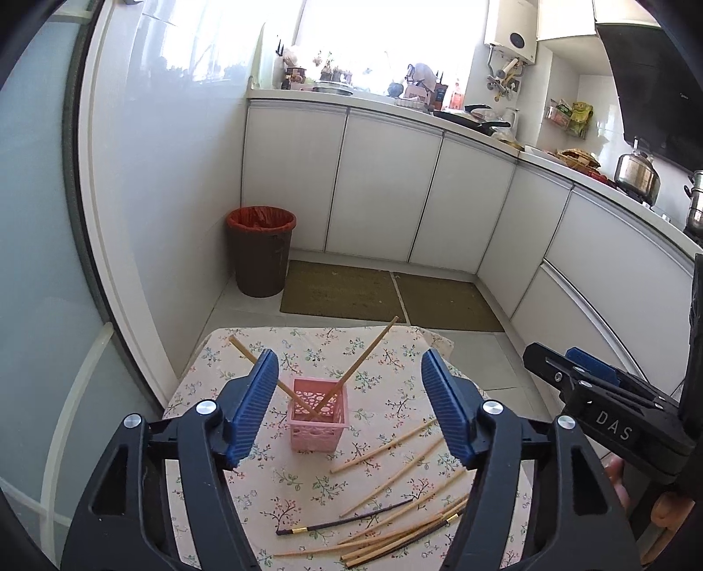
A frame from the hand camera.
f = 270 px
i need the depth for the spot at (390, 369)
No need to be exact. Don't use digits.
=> fifty-one centimetres
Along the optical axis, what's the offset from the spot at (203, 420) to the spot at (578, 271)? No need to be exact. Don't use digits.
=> sixty-one centimetres
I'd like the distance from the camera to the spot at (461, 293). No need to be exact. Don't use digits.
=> one hundred thirty-three centimetres
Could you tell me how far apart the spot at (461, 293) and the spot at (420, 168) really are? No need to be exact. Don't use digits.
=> sixty-seven centimetres
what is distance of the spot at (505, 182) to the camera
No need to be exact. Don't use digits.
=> one hundred seven centimetres
